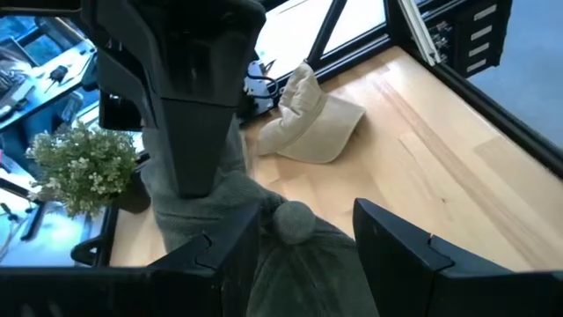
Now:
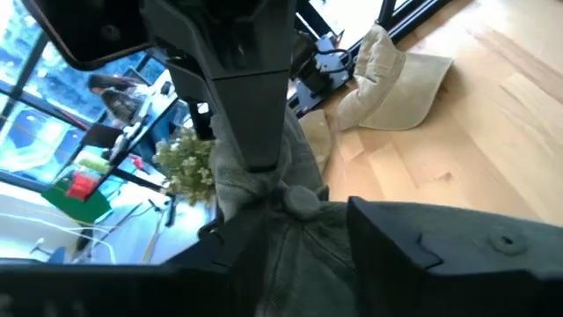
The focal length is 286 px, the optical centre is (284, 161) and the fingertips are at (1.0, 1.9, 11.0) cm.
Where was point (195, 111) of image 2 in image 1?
[106, 97]
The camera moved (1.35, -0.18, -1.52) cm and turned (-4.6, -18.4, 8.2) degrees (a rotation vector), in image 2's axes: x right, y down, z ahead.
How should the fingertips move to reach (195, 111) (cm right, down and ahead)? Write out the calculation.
Match in image 1: (106, 97)
Lens distortion: small, but the point shifts too little to triangulate reliably
Depth by eye ≈ 18.3 cm
Right of the camera = (x - centre x) · depth / focal length = (195 - 284) · 18.3 / 286 = -5.7 cm
Down from the camera = (y - centre y) · depth / focal length = (111 - 161) · 18.3 / 286 = -3.2 cm
Offset = (right, down, depth) - fingertips = (-5.7, -3.2, 18.3) - (1.0, 1.9, 11.0) = (-6.7, -5.1, 7.3) cm
Would closing now pinch that exact spot? no
